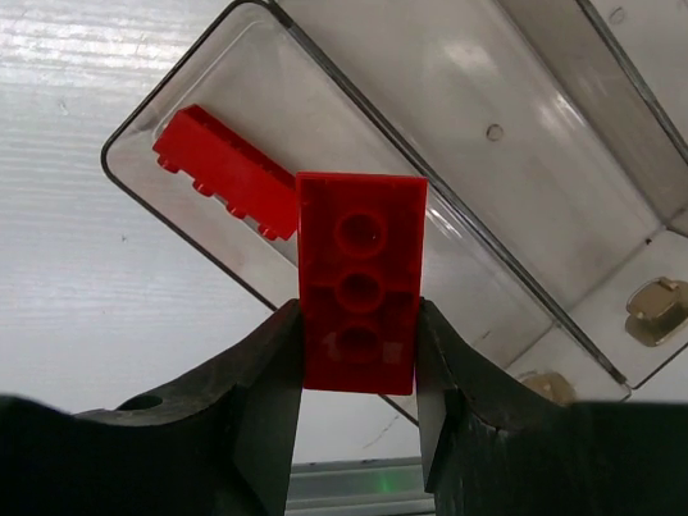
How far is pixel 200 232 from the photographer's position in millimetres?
243

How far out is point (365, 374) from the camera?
5.57 inches

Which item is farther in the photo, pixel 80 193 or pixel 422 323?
pixel 80 193

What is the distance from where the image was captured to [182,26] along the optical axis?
212mm

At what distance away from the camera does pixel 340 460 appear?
0.300m

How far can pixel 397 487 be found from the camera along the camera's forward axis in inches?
12.70

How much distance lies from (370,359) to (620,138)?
0.187m

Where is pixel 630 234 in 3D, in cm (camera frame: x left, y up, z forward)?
(-15.8, 1.3, 26.5)

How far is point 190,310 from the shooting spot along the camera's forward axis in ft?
0.842

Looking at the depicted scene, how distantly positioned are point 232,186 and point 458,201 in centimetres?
11.2

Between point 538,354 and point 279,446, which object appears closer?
point 279,446

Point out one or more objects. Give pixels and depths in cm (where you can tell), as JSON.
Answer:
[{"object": "flat red lego", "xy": [359, 279], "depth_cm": 13.5}, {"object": "clear three-compartment tray", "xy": [624, 85]}]

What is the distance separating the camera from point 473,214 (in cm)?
25.2

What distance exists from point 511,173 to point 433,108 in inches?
2.07

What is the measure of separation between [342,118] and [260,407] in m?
0.166

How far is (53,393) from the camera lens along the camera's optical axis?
0.873 feet

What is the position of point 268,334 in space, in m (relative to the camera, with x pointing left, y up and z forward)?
(0.017, -0.017, 0.113)

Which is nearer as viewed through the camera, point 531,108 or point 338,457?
point 531,108
